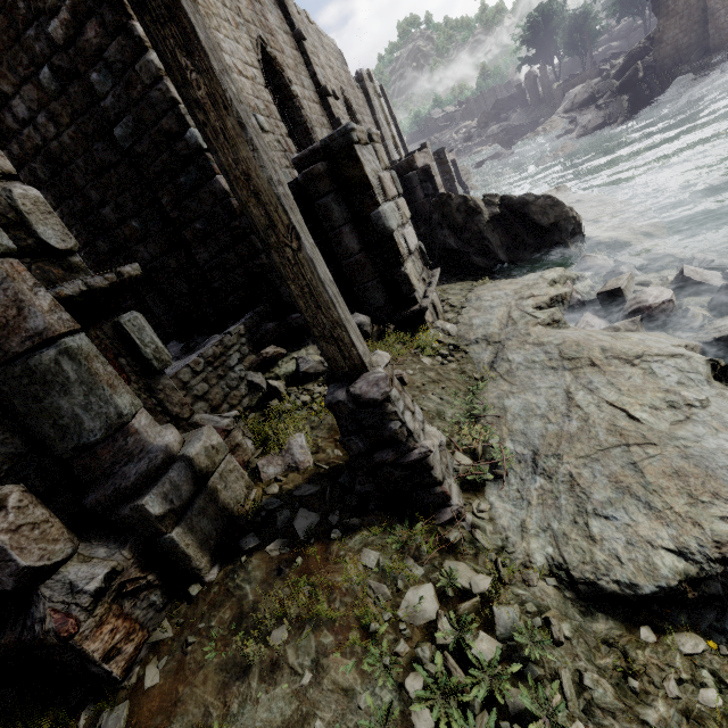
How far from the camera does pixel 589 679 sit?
6.73 feet

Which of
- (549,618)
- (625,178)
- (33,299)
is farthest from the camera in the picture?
(625,178)

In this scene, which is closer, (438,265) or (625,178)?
(438,265)

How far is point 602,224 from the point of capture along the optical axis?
10344mm

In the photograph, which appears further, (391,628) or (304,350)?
(304,350)

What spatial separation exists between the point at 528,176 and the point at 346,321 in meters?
29.5

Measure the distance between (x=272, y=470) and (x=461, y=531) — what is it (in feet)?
6.40

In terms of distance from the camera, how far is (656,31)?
29.9 meters

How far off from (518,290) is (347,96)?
51.6ft

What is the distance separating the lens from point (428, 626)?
2.38m

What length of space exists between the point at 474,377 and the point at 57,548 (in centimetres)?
491

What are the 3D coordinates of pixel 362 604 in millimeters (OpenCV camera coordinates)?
(-12, 1642, 2484)

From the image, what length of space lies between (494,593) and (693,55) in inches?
1693

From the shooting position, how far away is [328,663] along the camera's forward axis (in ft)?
7.21

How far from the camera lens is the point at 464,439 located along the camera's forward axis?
4062 mm

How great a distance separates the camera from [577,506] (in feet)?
9.72

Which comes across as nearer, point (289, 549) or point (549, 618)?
point (549, 618)

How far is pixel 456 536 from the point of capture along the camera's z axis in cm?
282

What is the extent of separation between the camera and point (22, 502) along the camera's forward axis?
2279 millimetres

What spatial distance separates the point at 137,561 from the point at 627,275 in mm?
8017

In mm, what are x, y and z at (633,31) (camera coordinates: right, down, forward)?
(44205, -54672, 59812)

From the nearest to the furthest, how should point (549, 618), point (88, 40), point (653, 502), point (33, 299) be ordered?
point (549, 618) < point (33, 299) < point (653, 502) < point (88, 40)

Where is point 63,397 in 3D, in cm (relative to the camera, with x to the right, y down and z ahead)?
(-207, 23, 250)
